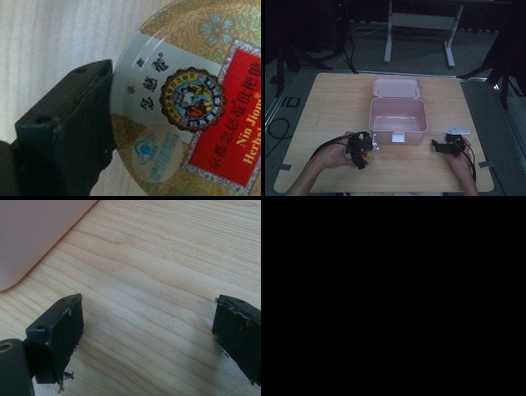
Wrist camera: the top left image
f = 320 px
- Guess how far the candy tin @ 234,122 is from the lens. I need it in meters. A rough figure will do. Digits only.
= 0.08
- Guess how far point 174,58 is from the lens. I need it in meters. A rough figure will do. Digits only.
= 0.08
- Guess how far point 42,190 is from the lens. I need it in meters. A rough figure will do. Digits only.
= 0.08
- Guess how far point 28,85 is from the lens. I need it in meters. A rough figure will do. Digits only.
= 0.15
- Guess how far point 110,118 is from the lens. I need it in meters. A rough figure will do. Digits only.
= 0.10
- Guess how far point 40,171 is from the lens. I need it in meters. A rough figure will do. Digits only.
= 0.07
